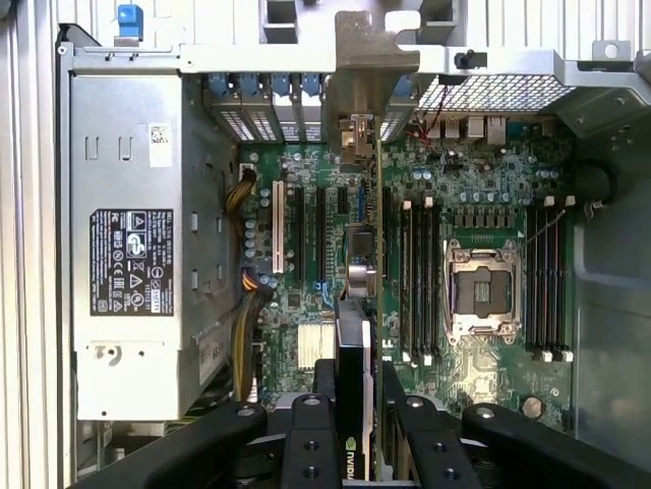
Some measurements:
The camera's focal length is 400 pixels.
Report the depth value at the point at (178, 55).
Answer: Roughly 9.2 in from the viewpoint.
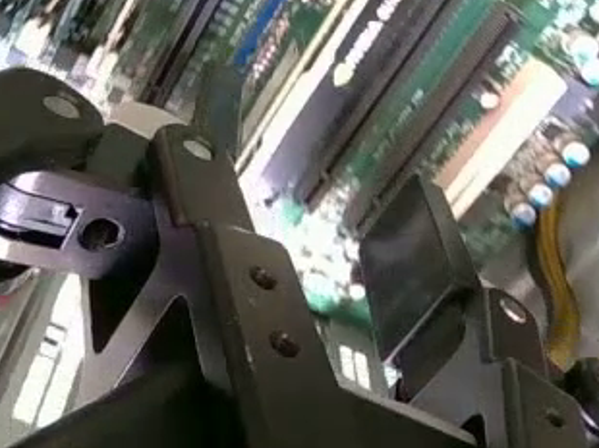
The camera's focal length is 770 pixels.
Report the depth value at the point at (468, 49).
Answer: Roughly 9.2 in from the viewpoint.
